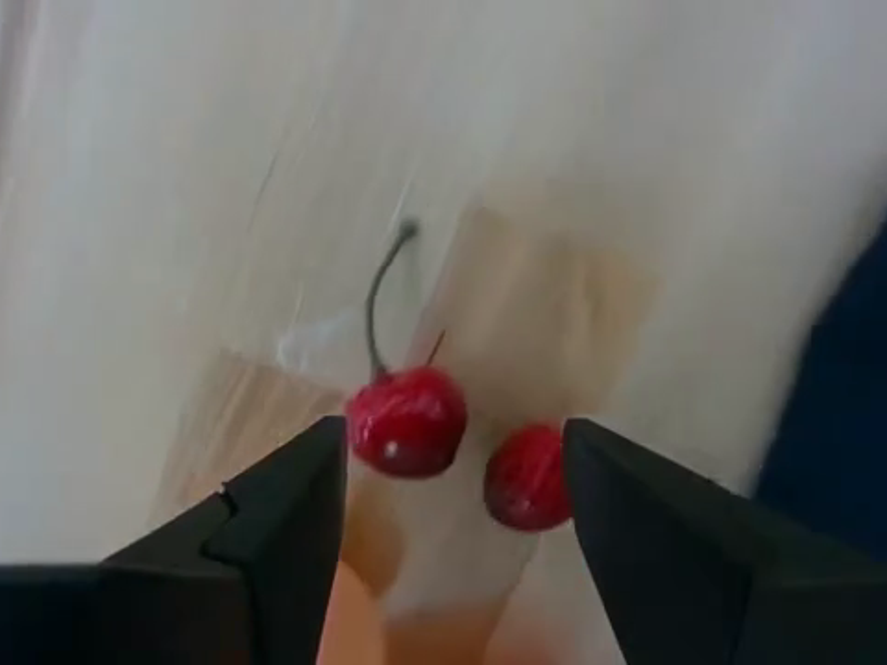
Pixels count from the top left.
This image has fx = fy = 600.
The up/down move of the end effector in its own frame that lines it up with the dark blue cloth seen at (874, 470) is 20 mm down.
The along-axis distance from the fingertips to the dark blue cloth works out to 23 mm.
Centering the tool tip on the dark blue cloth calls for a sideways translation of 100 mm right.
